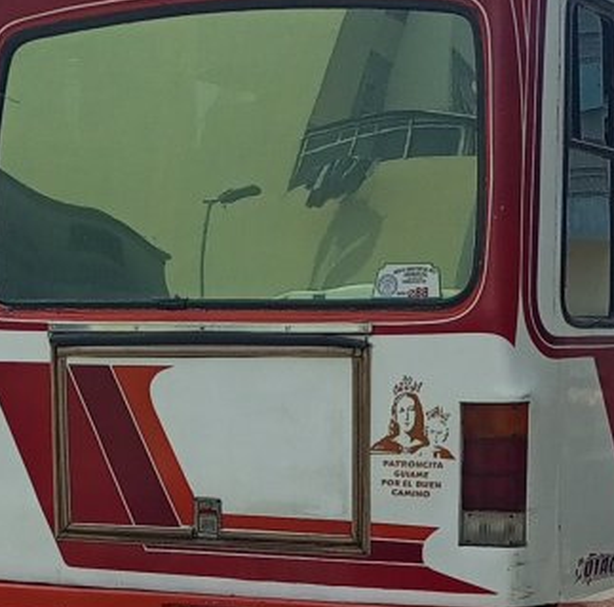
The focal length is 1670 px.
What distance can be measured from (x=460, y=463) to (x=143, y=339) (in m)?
1.35

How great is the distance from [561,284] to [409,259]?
1.84ft

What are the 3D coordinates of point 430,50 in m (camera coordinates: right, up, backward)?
(0.45, 0.92, -6.05)

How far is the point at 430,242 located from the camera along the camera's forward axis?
5983 mm

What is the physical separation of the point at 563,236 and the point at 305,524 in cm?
140

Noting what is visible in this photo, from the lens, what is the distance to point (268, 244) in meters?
6.23

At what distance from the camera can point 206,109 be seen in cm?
640

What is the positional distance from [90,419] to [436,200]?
1598 mm

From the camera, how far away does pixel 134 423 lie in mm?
6363

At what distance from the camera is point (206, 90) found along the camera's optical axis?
6.41m

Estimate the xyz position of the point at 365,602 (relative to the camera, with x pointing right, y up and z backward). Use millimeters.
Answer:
(210, -1064, -5919)

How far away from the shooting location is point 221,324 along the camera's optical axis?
622 centimetres

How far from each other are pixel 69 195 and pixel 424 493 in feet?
6.36

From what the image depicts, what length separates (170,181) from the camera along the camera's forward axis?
6.45 metres

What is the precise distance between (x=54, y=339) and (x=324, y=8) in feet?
5.43

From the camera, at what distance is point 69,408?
21.3 ft

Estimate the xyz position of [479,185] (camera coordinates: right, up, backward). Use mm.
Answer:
(614, 418, -5911)

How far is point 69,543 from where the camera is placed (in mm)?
6464
